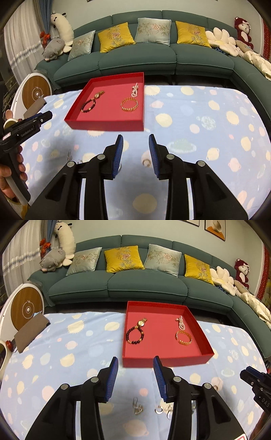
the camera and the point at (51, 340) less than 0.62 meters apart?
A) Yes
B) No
A
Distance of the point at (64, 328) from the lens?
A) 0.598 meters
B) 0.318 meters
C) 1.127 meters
B
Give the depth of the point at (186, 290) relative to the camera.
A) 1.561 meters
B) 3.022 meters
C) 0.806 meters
C
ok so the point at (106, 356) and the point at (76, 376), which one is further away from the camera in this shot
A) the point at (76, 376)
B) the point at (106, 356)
B
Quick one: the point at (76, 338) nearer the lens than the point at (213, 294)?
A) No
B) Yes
B
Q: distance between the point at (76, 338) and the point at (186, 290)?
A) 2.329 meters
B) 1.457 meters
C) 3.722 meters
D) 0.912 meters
D
